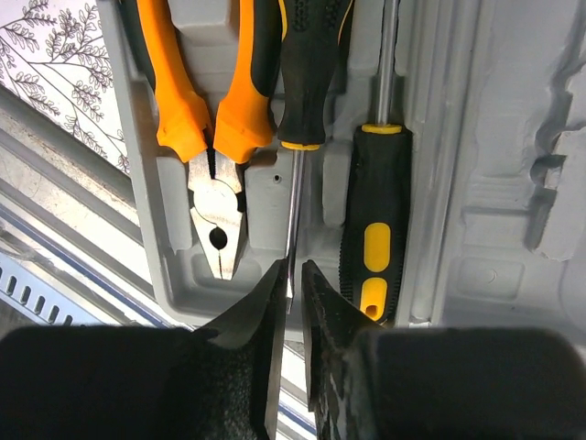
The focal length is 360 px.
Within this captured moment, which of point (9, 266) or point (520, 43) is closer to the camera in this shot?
point (520, 43)

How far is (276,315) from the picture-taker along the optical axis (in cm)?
9.8

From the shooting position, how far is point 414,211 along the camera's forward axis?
13.0cm

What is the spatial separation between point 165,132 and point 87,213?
93 mm

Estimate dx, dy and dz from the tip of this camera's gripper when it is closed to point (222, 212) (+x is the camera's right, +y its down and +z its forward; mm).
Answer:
(-30, -24, 3)

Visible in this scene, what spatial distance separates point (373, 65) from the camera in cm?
12.1

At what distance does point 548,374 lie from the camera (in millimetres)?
31

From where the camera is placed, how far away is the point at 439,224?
0.131 metres

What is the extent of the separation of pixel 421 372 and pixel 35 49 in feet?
0.699

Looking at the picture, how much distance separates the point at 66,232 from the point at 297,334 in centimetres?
14.7

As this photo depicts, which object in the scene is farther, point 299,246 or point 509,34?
point 299,246

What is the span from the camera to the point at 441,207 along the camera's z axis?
0.128 m

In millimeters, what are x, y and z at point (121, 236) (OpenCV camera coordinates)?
(-97, 7, 198)

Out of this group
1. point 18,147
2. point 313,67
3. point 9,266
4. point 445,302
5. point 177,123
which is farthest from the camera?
point 9,266

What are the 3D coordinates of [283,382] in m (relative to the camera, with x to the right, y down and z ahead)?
(-0.008, 0.094, 0.212)

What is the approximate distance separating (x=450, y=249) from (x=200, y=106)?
111mm

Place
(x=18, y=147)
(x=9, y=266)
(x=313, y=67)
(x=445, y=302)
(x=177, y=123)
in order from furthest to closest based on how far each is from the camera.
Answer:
(x=9, y=266), (x=18, y=147), (x=445, y=302), (x=177, y=123), (x=313, y=67)

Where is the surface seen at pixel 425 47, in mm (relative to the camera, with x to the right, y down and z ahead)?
(40, -55, 112)

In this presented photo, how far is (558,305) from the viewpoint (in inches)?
5.96

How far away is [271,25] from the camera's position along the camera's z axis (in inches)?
4.73

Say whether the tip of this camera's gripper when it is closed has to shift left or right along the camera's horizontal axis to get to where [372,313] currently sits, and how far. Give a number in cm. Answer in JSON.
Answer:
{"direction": "right", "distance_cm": 3.2}

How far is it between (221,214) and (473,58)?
108mm

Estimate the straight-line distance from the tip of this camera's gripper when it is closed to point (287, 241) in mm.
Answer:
15

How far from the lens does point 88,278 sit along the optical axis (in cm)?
21.6

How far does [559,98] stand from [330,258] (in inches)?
3.91

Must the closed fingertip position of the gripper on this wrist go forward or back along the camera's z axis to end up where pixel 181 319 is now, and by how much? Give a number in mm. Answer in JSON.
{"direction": "forward", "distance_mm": 31}

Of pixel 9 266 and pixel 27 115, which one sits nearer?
pixel 27 115
